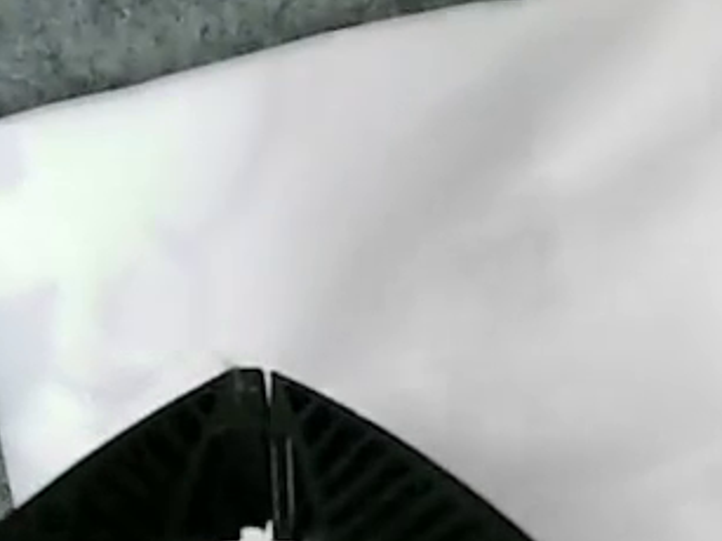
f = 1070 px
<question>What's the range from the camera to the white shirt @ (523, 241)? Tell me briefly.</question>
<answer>Close to 17.6 centimeters.</answer>
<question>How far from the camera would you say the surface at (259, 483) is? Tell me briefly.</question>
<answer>About 12.2 centimeters from the camera.</answer>
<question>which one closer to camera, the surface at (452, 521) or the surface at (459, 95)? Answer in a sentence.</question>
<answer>That would be the surface at (452, 521).</answer>
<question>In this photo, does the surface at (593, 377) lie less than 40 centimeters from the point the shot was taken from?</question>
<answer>yes</answer>
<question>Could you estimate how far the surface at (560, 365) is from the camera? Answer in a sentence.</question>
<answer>It's 17.8 centimeters away.</answer>
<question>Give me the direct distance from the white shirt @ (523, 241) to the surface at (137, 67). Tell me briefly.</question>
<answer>About 7.0 centimeters apart.</answer>
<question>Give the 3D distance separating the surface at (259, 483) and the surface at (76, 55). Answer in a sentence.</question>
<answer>The distance is about 8.7 centimeters.</answer>
